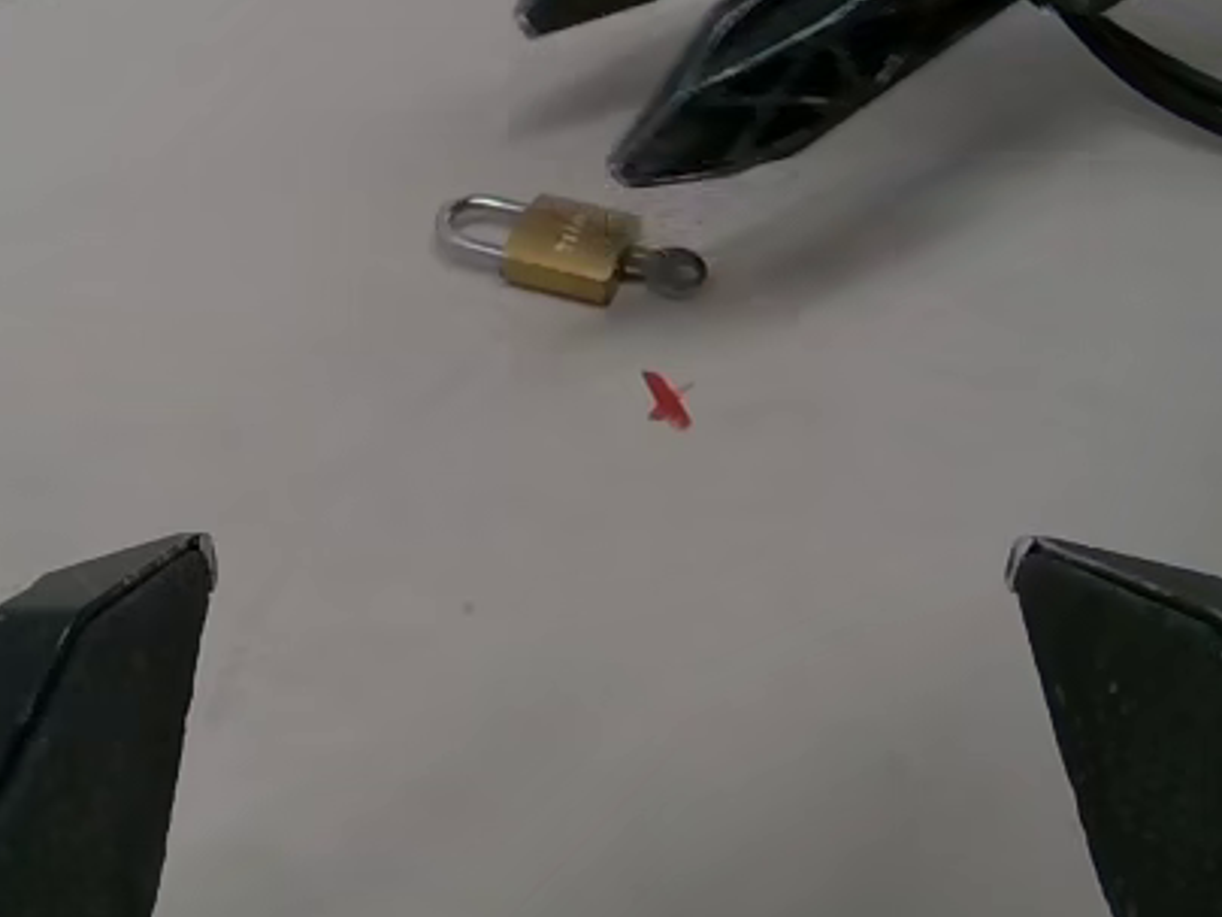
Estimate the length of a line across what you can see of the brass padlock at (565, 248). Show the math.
Actual size ≈ 5.8 cm
Edges: (439, 220), (704, 279)
Size in the image = √((704 − 439)² + (279 − 220)²) = 271 px
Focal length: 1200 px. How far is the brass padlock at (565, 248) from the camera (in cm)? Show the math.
Distance = focal length × actual size / size in the image = 1200 × 5.8 / 271 = 25.7 cm
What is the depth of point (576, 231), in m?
0.242
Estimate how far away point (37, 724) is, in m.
0.067
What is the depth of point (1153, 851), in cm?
8.3
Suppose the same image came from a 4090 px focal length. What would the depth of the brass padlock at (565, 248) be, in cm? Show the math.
Distance = focal length × actual size / size in the image = 4090 × 5.8 / 271 = 87.5 cm
